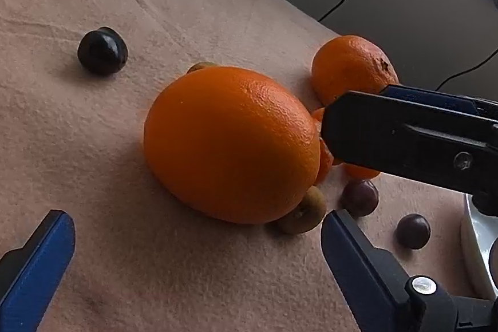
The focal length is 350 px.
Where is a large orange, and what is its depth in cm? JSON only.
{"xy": [232, 143], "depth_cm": 12.4}
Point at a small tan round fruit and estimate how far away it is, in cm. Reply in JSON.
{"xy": [308, 213], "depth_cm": 16.0}
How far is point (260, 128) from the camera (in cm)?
12.4
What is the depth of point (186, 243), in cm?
14.2
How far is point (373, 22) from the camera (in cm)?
46.0
